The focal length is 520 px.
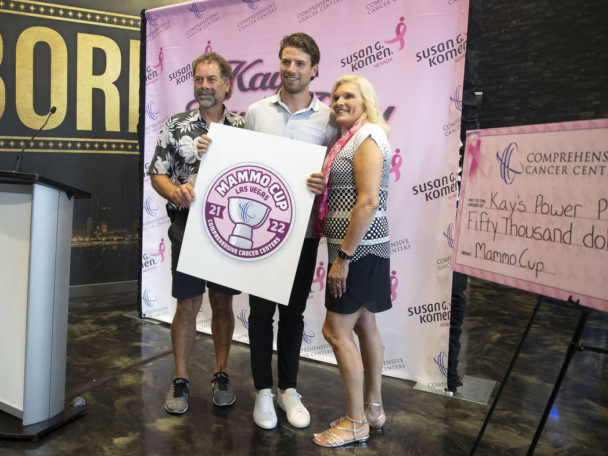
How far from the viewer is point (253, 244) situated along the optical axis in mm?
2058

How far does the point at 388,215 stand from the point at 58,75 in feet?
9.90

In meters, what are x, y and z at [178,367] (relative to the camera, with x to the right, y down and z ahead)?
(-0.59, 0.66, 2.43)

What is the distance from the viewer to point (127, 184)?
453 centimetres

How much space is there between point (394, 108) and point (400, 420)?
1597 millimetres

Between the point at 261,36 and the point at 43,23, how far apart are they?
2026 millimetres

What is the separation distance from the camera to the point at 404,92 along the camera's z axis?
2782mm

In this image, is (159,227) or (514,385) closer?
(514,385)

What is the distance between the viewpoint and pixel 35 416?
2073mm

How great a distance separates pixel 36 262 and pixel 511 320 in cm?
375

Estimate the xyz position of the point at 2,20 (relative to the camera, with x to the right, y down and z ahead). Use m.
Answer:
(-2.31, -1.59, 3.91)

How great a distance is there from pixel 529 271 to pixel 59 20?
13.4 ft

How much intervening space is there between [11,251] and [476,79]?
2278 mm

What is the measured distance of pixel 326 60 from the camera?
9.91 feet

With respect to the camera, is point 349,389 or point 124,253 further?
point 124,253

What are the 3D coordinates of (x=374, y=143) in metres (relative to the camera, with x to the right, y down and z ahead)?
(0.27, -0.32, 1.94)

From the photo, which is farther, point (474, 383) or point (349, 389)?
point (474, 383)

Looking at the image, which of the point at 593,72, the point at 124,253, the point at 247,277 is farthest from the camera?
the point at 593,72

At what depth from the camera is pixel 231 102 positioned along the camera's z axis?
3.38 metres

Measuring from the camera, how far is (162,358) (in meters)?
3.08

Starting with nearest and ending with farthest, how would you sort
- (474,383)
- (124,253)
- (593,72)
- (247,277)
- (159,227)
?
(247,277), (474,383), (159,227), (124,253), (593,72)

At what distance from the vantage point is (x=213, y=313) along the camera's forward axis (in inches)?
98.9

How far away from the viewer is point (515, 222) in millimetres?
1695
